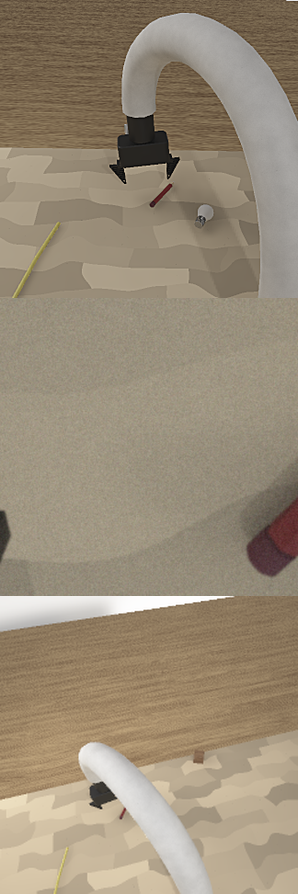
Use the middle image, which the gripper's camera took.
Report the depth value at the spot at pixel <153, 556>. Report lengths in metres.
Maybe 0.140 m.
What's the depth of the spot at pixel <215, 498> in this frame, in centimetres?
That's 12.9 cm.
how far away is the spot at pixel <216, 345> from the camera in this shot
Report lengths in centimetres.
Estimated at 10.4 cm.
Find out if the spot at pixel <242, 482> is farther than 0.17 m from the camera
No.
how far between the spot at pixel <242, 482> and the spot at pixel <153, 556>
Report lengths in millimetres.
It's about 30 mm.
